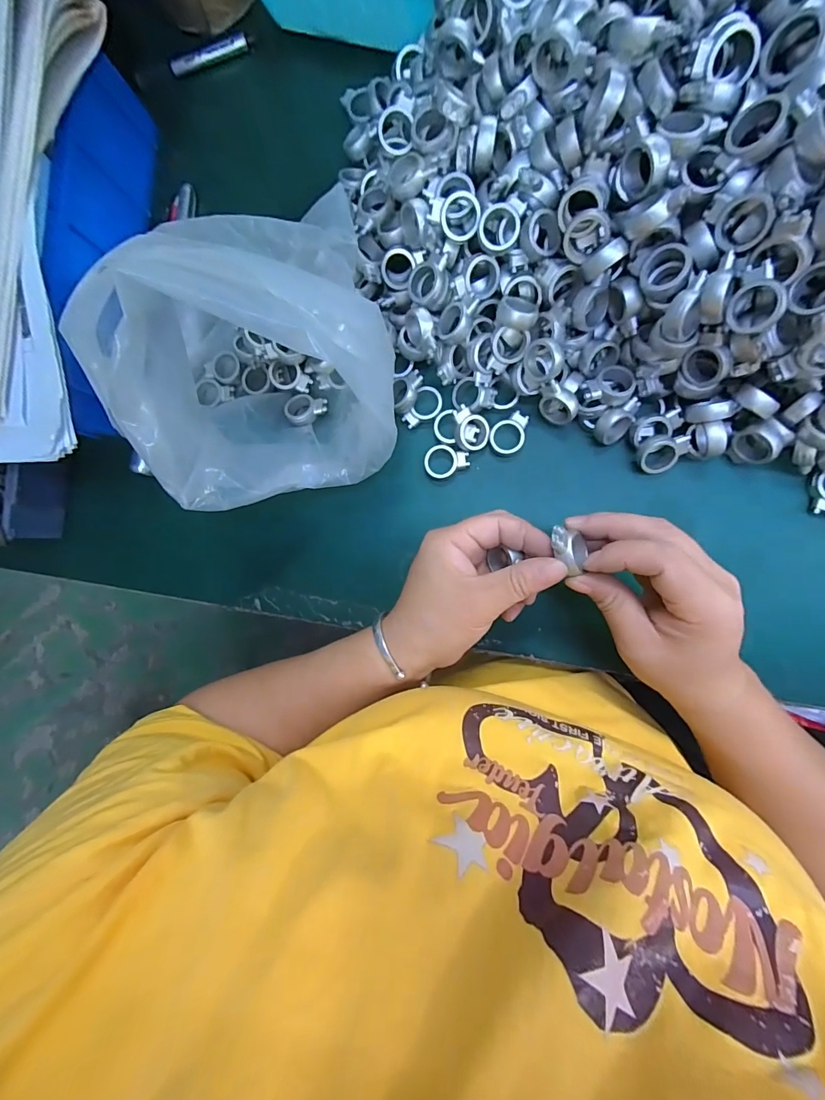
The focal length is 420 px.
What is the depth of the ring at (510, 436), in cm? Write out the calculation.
Edges: (513, 413), (513, 455)
Real size ≈ 3.2 cm
Size in the image = 455 − 413 = 42 px
Depth = focal length × real size / size in the image = 420 × 3.2 / 42 = 32.0 cm
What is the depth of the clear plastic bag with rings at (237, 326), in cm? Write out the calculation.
Edges: (89, 384), (383, 319)
Real size ≈ 18.4 cm
Size in the image = √((383 − 89)² + (384 − 319)²) = 301 px
Depth = focal length × real size / size in the image = 420 × 18.4 / 301 = 25.7 cm
